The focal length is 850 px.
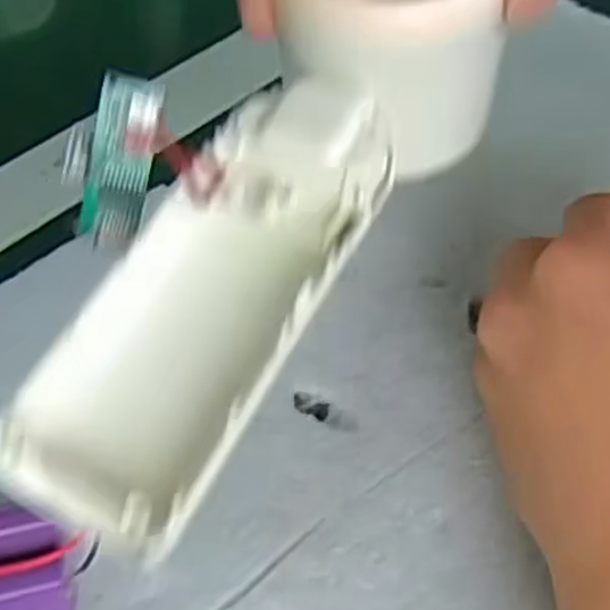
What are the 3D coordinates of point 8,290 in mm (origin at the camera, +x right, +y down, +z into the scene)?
(-108, -5, 305)

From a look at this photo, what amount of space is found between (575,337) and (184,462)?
0.366 ft

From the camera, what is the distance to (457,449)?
0.923 ft

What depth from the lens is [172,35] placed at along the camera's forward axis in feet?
1.70

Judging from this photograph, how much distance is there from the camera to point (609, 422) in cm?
21.2

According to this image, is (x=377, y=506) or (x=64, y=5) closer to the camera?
(x=377, y=506)

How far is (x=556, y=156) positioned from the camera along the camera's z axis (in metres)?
0.36

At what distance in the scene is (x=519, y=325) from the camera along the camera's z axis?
235 millimetres

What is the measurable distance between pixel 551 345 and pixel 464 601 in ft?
0.26

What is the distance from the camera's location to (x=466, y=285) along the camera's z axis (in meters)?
0.32

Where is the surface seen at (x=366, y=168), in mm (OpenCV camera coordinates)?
(13, -30, 188)

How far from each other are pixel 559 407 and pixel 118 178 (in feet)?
0.41

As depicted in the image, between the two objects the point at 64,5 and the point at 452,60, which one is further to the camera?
the point at 64,5

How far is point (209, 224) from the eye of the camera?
189mm

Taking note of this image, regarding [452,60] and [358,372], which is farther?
[358,372]

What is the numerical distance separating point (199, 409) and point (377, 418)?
124mm

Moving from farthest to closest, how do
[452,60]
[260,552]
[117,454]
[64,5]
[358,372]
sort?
[64,5], [358,372], [260,552], [452,60], [117,454]

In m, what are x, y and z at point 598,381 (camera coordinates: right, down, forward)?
(0.072, 0.019, 0.217)

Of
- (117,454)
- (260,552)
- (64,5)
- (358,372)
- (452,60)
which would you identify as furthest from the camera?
(64,5)

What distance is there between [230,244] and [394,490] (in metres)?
0.12

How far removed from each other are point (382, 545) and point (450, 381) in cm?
6.7

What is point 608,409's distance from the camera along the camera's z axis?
21.3cm

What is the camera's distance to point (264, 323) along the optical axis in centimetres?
18.4
